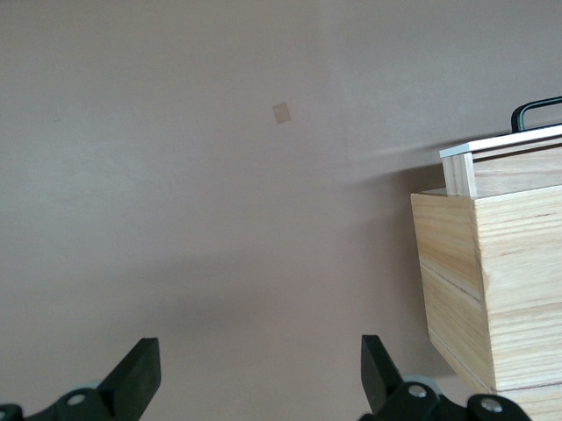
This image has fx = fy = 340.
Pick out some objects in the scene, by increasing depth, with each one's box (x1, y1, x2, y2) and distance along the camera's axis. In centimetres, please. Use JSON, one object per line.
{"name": "wooden box", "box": [411, 186, 562, 421], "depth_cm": 35.6}
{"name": "wooden box", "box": [440, 125, 562, 197], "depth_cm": 46.8}

